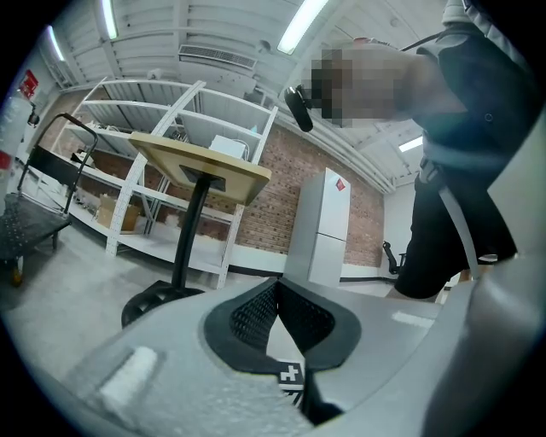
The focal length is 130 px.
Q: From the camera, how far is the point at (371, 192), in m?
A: It's roughly 3.03 m from the lens.
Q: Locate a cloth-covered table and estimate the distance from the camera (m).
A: No cloth-covered table in view, so I can't say.
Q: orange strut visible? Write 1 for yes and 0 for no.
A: 0
